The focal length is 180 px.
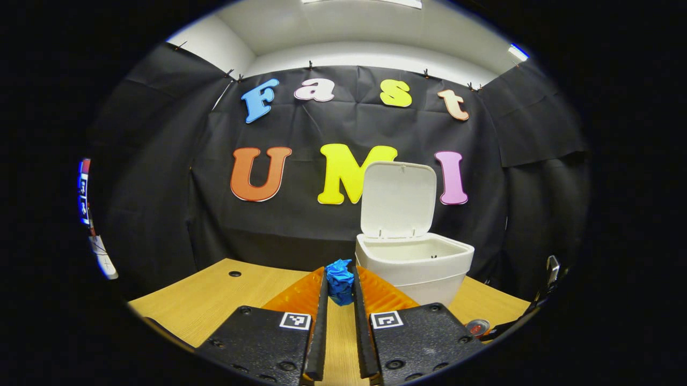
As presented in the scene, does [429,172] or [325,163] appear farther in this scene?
[325,163]

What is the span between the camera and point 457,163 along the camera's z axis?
66.9 centimetres

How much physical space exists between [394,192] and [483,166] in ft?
2.237

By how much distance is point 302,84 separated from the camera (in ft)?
2.374

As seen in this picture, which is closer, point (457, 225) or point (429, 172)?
point (429, 172)

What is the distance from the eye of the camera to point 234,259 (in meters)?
0.637

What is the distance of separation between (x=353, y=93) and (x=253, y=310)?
37.85 inches

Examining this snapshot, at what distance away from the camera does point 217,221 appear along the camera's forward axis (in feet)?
2.069

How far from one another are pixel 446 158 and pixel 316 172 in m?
0.600

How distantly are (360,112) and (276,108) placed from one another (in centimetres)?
41.7

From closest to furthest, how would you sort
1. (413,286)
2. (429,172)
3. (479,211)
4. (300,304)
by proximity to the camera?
1. (300,304)
2. (413,286)
3. (429,172)
4. (479,211)

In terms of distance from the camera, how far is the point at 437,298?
202mm

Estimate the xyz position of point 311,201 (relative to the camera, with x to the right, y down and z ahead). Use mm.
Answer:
(-123, 28, 693)

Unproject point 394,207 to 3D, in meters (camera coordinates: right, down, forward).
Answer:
(0.118, 0.029, 0.367)

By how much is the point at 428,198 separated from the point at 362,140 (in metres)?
0.475

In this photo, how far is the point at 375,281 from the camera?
11.0 centimetres

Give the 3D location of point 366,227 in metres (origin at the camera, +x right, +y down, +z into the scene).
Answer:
(0.057, 0.080, 0.371)

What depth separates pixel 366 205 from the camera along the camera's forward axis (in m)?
0.367

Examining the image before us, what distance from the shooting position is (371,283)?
4.27 inches

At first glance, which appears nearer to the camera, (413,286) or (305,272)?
(413,286)

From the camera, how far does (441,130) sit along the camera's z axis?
71.5 cm

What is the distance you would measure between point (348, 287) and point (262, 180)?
686mm

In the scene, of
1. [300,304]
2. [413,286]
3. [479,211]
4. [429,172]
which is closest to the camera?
[300,304]
